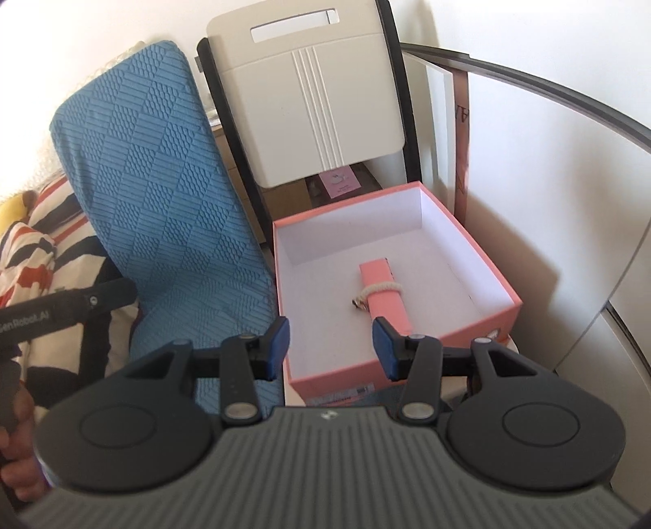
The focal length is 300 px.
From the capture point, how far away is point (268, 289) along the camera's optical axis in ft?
1.981

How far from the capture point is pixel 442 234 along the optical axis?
1.812 ft

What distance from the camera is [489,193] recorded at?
51.0 centimetres

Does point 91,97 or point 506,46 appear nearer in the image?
point 506,46

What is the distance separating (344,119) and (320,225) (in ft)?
0.703

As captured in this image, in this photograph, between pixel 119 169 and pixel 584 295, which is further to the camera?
pixel 119 169

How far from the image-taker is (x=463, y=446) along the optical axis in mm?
41

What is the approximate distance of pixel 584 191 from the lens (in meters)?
0.288

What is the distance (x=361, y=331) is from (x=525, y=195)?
35.8 cm

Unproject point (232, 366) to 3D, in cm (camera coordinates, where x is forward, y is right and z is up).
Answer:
(7.5, -2.7, -3.3)

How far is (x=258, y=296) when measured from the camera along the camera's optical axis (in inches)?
23.22

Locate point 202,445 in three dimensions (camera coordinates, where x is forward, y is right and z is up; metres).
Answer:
(0.041, -0.022, -0.035)

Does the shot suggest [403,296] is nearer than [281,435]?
No

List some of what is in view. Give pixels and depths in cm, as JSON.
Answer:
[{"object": "rolled pink pouch", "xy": [385, 295], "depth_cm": 49.9}]

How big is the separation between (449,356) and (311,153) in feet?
1.677

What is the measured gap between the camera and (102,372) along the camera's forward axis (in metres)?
0.449

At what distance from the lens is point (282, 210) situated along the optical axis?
121.6 centimetres

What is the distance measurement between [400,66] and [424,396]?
0.571 m
